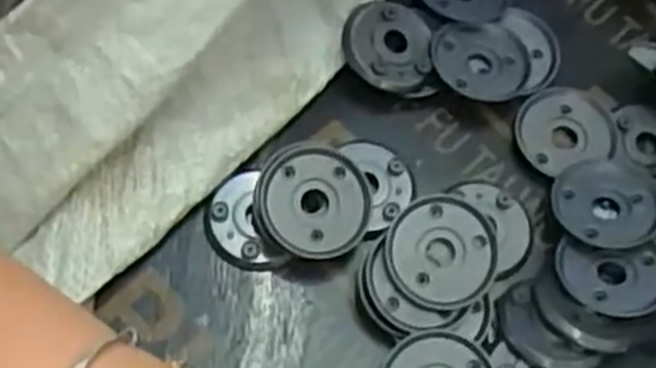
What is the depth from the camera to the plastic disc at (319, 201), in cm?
35.8
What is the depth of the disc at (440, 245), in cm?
35.2
